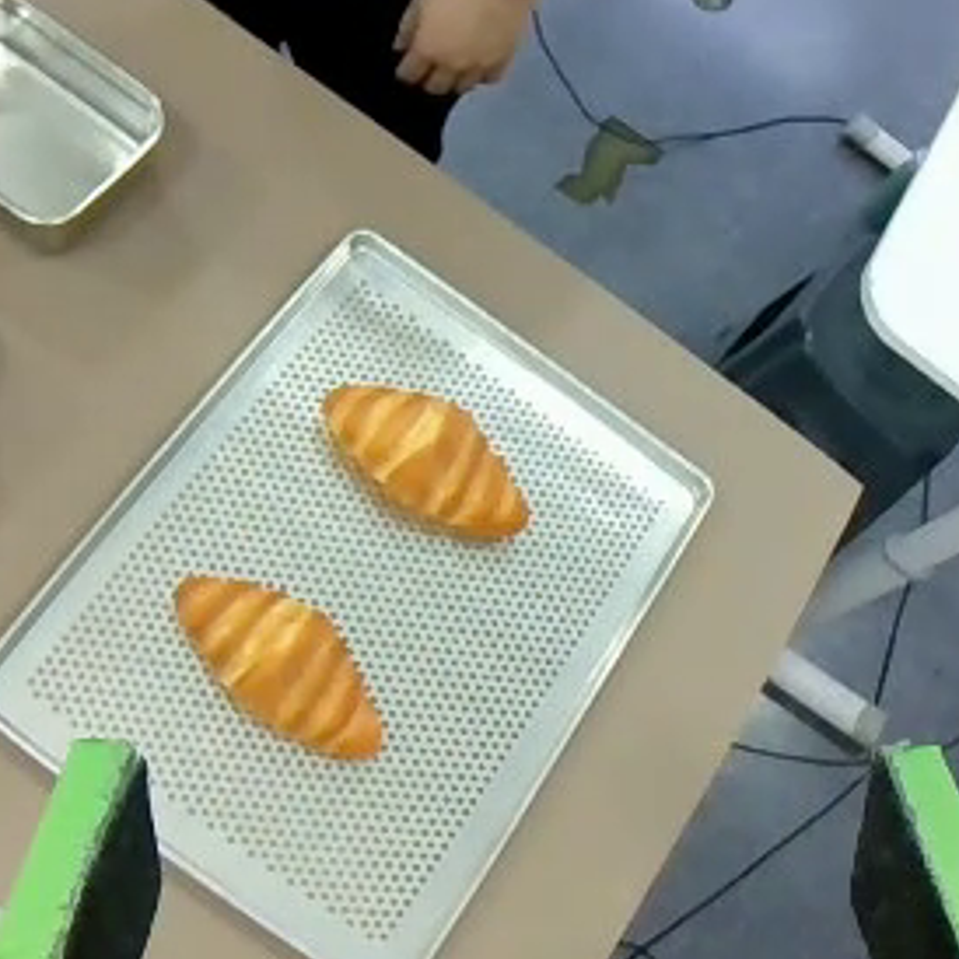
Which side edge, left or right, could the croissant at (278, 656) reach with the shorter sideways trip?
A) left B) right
A
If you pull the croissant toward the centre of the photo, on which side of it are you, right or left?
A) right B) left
A
